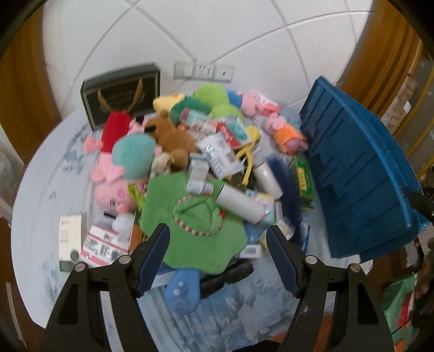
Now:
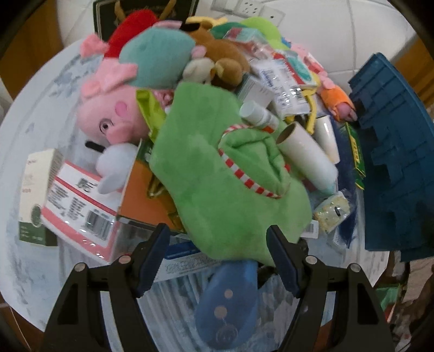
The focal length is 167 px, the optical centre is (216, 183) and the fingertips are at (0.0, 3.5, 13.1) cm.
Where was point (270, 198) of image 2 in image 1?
[204, 236]
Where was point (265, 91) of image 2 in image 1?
[201, 169]
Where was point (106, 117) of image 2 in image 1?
[113, 198]
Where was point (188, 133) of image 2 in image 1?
[155, 209]
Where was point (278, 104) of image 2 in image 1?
[216, 171]
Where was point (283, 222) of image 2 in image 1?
[216, 250]
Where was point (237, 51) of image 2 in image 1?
[185, 137]
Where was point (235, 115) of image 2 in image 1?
[183, 190]
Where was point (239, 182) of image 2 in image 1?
[184, 231]
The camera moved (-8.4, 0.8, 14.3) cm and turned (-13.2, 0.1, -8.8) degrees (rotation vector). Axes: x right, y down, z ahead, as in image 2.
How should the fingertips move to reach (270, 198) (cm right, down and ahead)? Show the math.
Match in image 1: (204, 236)
Lens distortion: small
Corrected for the turn = (204, 236) rotated by (13.2, -0.1, 8.8) degrees = (199, 194)
Shift in x = 199 − 270 = -71 px
Pixels from centre = 199 − 216 = -17 px
Depth = (focal length × move right − pixels from centre × move ahead) / shift = (167 × (-8.4) − (-17) × 14.3) / (-71) = (-1402.8 − (-243.1)) / (-71) = -1159.7 / (-71) = 16.3 cm
Right of the camera = (x − centre x) × depth / focal length = (270 − 216) × 16.3 / 167 = 5.3 cm
Down from the camera = (y − centre y) × depth / focal length = (198 − 183) × 16.3 / 167 = 1.5 cm
From the fingertips = (right, down, depth) − fingertips = (5.3, 1.5, 16.3) − (0.0, 3.5, 13.1) = (5.3, -2.0, 3.2) cm
Would closing now pinch that exact spot? no
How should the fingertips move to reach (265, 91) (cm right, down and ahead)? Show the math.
Match in image 1: (201, 169)
Lens distortion: too large to triangulate
Estimated depth ≈ 18.6 cm
Right of the camera ≈ 6.4 cm
Down from the camera ≈ -12.0 cm
From the fingertips = (right, down, depth) − fingertips = (6.4, -12.0, 18.6) − (0.0, 3.5, 13.1) = (6.4, -15.5, 5.5) cm
Would closing now pinch that exact spot? no
